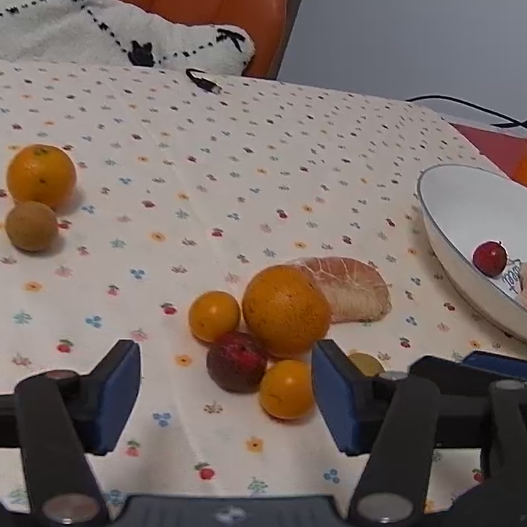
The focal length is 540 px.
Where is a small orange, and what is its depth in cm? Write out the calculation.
Pixel: (216, 314)
Edges: (190, 327), (237, 301)
Apparent span = sqrt((237 - 190)^2 + (327 - 301)^2) = 54 px
Real span: about 2.3 cm
Distance = focal length * real span / apparent span = 540 * 2.3 / 54 = 23.0 cm
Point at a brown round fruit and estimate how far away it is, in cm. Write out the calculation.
Pixel: (32, 222)
Edges: (31, 201), (31, 252)
Apparent span = 252 - 201 = 51 px
Real span: about 2.4 cm
Distance = focal length * real span / apparent span = 540 * 2.4 / 51 = 25.4 cm
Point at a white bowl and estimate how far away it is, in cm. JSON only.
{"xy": [471, 206], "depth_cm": 38.6}
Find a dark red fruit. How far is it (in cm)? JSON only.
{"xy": [487, 255], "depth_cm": 32.5}
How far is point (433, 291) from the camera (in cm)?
31.0
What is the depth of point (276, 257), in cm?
29.7
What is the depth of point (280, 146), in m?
0.419
